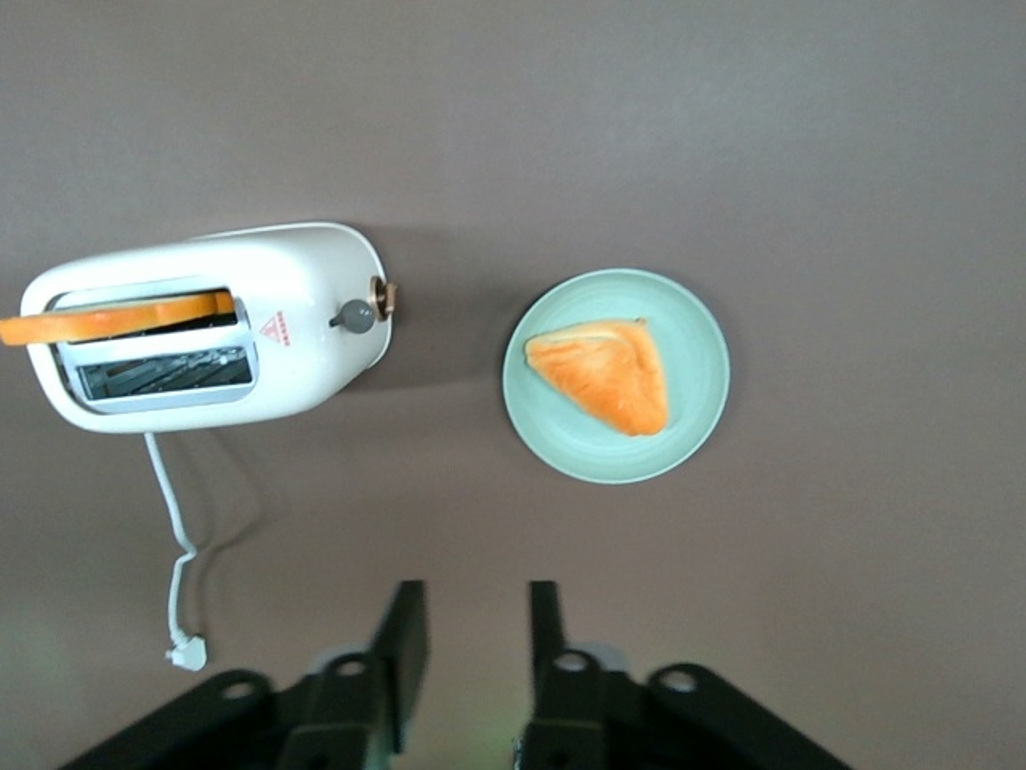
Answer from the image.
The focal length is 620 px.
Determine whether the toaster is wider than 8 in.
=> no
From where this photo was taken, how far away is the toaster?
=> Looks like 16.4 in.
